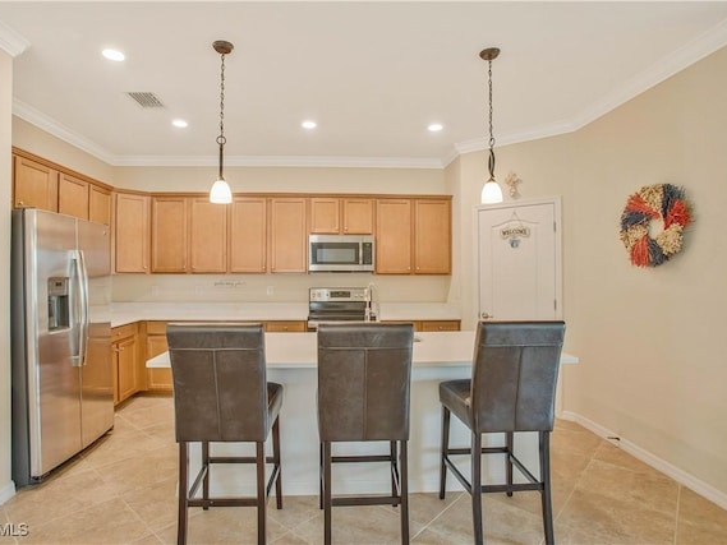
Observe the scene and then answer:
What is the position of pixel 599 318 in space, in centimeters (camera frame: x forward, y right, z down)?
(341, 199, 39)

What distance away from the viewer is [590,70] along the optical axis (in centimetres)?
284

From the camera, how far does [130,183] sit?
466 cm

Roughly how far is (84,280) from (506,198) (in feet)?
12.3

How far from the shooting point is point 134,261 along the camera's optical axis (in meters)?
4.39

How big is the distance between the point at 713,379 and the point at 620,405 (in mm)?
848

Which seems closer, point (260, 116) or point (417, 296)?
point (260, 116)

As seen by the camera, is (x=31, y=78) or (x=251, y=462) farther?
(x=31, y=78)

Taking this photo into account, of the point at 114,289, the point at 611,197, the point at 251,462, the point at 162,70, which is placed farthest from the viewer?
the point at 114,289

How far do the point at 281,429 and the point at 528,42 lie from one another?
110 inches

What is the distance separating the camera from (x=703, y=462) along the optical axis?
2.51 meters

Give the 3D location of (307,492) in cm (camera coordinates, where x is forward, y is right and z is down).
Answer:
(239, -35, 134)

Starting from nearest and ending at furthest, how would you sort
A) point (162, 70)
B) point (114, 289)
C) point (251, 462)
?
point (251, 462)
point (162, 70)
point (114, 289)

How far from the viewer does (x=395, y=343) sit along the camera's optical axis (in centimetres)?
180

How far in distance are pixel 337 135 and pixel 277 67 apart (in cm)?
139

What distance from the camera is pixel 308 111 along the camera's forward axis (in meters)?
3.43

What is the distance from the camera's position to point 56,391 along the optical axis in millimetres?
2534

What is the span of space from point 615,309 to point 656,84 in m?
1.66

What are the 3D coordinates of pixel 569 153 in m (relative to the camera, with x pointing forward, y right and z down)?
(3.72, 1.89, -1.10)

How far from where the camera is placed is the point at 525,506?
236cm

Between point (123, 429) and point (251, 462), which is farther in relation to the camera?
point (123, 429)

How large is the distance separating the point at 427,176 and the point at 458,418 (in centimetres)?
338

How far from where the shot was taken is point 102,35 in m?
2.28
